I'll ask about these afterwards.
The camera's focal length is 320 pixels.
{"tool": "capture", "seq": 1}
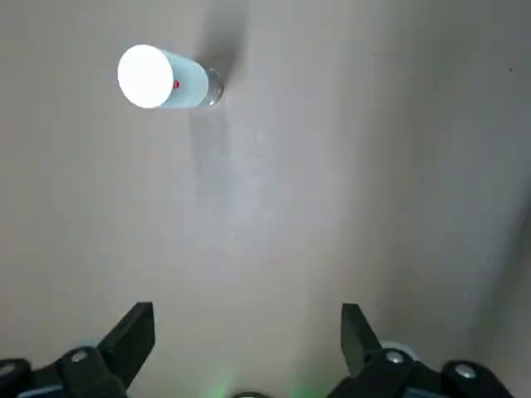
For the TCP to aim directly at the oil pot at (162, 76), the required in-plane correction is four inches left and six inches up.
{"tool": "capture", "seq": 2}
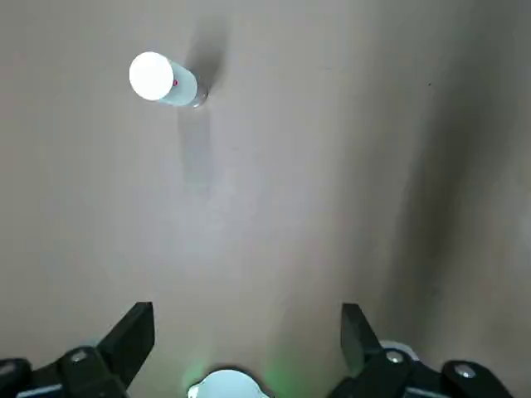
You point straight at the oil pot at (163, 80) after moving five inches left and seven inches up.
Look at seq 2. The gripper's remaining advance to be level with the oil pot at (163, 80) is eleven inches.
